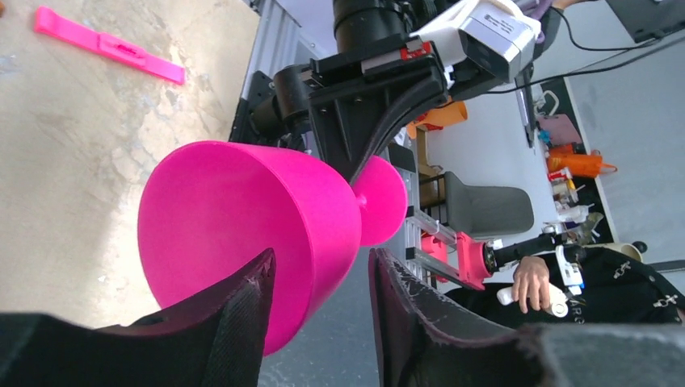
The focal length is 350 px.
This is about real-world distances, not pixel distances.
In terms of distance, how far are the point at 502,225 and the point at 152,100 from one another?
2318mm

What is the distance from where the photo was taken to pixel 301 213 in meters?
0.117

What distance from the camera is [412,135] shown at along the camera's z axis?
1.058 meters

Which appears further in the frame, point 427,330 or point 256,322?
point 256,322

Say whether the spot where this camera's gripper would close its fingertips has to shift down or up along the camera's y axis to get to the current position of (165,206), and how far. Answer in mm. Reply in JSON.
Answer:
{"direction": "up", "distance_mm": 21}

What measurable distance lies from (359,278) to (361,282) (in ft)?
0.035

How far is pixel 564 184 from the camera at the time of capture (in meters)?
2.393

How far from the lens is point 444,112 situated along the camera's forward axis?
0.970 metres

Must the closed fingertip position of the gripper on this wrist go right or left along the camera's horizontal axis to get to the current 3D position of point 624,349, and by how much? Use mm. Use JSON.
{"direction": "right", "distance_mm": 34}

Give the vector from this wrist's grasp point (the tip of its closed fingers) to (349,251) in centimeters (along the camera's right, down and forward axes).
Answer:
(0.8, 0.0, 0.7)

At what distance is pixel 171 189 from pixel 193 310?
0.076 metres

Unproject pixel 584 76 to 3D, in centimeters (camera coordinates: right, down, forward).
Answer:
(185.5, -94.6, 269.1)

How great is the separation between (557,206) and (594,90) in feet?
3.344

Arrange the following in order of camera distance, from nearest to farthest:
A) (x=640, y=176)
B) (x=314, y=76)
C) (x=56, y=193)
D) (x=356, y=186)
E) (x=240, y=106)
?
(x=314, y=76) → (x=356, y=186) → (x=56, y=193) → (x=240, y=106) → (x=640, y=176)

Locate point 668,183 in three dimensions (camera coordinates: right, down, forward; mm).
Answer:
(2030, -85, 2174)

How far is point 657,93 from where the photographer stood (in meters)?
2.368

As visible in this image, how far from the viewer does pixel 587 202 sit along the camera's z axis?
2388 mm

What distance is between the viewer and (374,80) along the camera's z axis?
0.806ft

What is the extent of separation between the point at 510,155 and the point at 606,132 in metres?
0.678

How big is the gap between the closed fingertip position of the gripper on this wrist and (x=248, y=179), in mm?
48

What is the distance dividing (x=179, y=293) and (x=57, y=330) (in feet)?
0.378

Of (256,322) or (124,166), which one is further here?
(124,166)

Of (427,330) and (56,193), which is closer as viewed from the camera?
(427,330)

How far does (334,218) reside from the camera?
143mm

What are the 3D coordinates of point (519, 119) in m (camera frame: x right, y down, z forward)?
(1.312, -0.591, 2.644)

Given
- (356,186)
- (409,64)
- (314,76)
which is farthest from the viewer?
(356,186)

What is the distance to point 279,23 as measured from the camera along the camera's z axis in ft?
2.273
